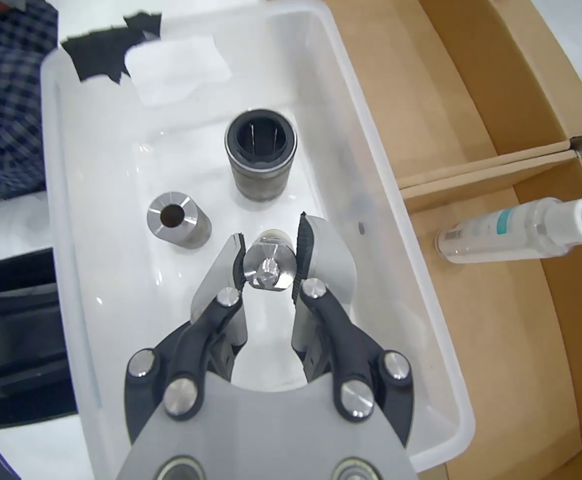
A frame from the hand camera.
[request] Compute the norm of the vector from the small steel bushing @ [179, 222] to the spot at [252, 14]. [cm] Roughly is fine.
[reply] 16 centimetres
[request] Can you estimate how far the spot at [464, 36] is from the spot at [73, 325] in cm? Roughly is fine.
[reply] 44 centimetres
[request] Depth-wise, the spot at [345, 143] or the spot at [363, 372]: which comes first?
[reply] the spot at [363, 372]
[request] Depth estimate for the spot at [311, 13], please. [cm] Roughly is fine.
[reply] 15 centimetres
[request] Taking depth into account, what's the distance between the spot at [363, 372] and the spot at [311, 13] in cm? Roughly is fine.
[reply] 22 centimetres
[request] Of the small steel bushing @ [179, 222] and the spot at [464, 36], which one is farther from the camera?
[reply] the spot at [464, 36]
[request] Need depth of the spot at [73, 325] from the camera. [cm] Roughly is fine.
[reply] 11 centimetres
